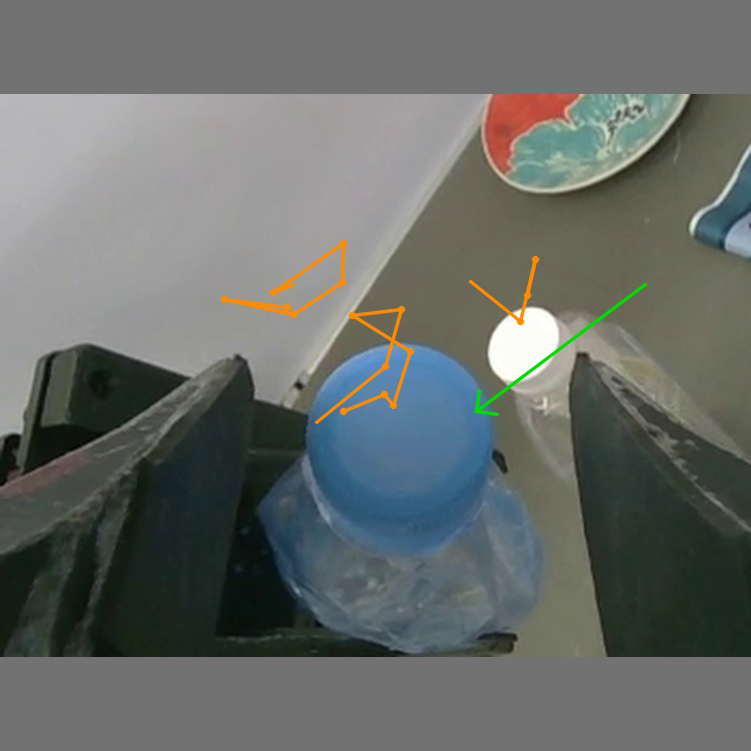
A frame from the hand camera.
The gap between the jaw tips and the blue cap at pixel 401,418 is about 1.0 centimetres.
